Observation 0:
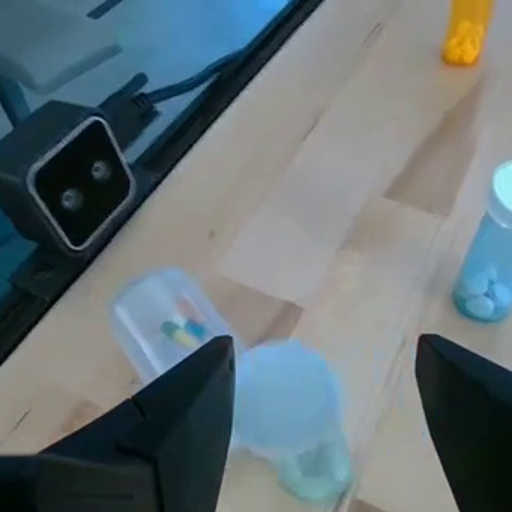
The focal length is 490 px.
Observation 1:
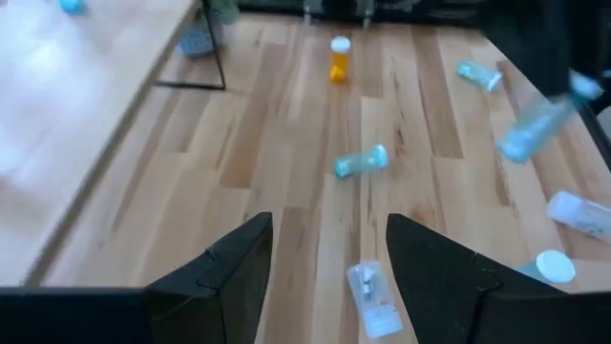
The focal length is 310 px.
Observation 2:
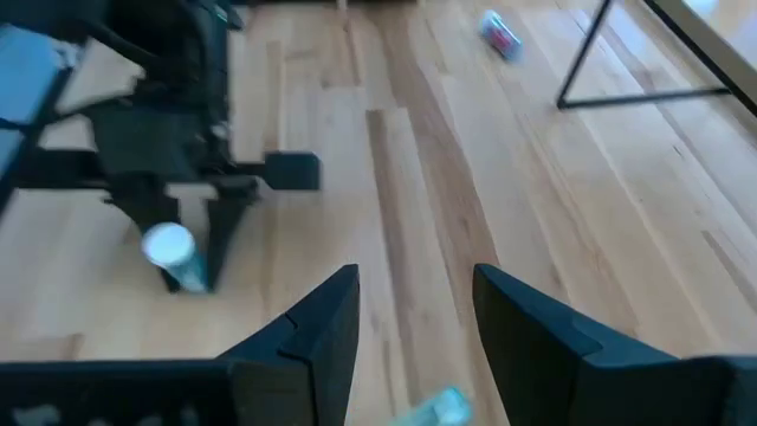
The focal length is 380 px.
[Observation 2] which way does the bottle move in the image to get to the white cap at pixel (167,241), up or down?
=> down
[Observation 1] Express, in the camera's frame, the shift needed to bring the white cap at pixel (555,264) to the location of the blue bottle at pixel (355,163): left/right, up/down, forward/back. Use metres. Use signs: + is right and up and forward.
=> (-0.154, 0.090, 0.113)
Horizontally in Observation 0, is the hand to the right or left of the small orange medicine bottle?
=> left
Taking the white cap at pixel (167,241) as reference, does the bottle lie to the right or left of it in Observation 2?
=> right
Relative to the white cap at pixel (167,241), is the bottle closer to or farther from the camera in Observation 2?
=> farther
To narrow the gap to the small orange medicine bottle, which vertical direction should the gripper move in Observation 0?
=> up
